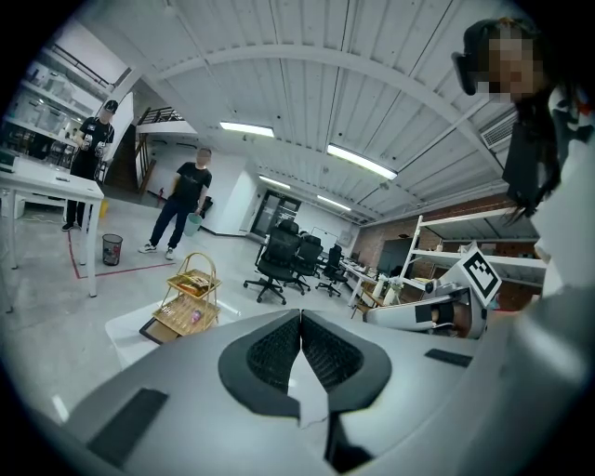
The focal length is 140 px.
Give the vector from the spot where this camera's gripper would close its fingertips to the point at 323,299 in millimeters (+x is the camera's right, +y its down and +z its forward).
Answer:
(477, 1143, 2526)

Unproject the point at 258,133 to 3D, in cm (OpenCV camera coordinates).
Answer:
(-74.5, -195.5, 215.5)

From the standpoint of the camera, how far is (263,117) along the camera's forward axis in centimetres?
218.0

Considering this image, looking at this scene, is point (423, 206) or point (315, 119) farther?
point (423, 206)

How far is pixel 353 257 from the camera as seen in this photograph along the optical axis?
4.740 metres

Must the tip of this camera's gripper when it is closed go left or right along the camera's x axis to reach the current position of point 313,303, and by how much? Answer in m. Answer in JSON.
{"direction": "right", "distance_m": 0.238}

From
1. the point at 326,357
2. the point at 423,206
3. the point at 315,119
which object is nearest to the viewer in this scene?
the point at 326,357

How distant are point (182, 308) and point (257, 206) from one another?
510.0cm

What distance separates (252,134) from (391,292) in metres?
3.971

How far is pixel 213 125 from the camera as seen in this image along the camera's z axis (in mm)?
2789

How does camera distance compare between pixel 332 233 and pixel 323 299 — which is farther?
pixel 332 233

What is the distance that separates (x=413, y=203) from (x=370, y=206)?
5.123 ft

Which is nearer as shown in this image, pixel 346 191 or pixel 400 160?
pixel 400 160

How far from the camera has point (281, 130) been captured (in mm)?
2445

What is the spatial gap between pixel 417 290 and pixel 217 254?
12.397ft

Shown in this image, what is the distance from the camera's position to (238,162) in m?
4.113

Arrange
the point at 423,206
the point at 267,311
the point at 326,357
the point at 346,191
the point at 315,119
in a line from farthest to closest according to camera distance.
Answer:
the point at 346,191
the point at 423,206
the point at 315,119
the point at 267,311
the point at 326,357

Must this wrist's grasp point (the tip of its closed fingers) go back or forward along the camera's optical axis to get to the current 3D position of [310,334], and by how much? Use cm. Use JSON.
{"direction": "back", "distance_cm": 2.0}

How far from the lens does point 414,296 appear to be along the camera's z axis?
1.837m

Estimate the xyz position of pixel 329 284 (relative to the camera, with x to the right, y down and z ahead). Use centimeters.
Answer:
(80.0, 118.4, 359.8)

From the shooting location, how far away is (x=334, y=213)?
5.049 meters

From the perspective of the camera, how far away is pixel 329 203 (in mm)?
4797

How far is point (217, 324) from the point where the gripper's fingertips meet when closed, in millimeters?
698

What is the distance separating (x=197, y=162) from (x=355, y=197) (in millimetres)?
4116

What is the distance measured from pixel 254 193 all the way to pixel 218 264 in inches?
148.14

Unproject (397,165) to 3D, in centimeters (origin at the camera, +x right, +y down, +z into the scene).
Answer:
(176.4, -133.5, 205.4)

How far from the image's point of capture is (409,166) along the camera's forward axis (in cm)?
192.2
